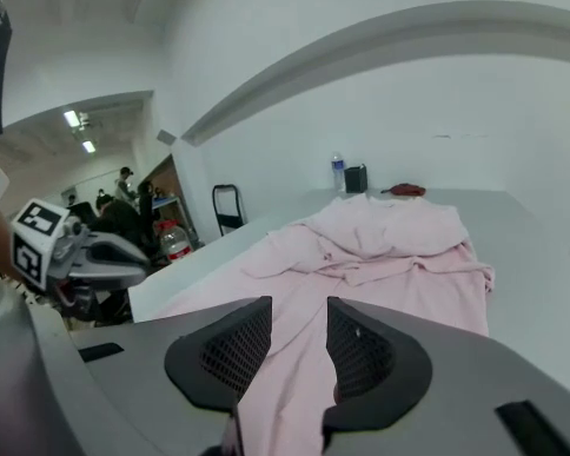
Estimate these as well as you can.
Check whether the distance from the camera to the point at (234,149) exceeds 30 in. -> Yes.
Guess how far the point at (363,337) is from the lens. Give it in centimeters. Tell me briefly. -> The z-distance from the camera to the point at (363,337) is 7.2 cm.
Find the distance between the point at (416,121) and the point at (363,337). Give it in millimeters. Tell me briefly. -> From the point at (416,121) to the point at (363,337) it is 862 mm.
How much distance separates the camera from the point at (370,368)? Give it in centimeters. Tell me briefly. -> The estimated depth of the point at (370,368) from the camera is 6.6 cm.
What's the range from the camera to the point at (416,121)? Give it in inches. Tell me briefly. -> The camera is separated from the point at (416,121) by 22.0 in.
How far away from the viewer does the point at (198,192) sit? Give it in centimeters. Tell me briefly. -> The point at (198,192) has a depth from the camera of 200.2 cm.
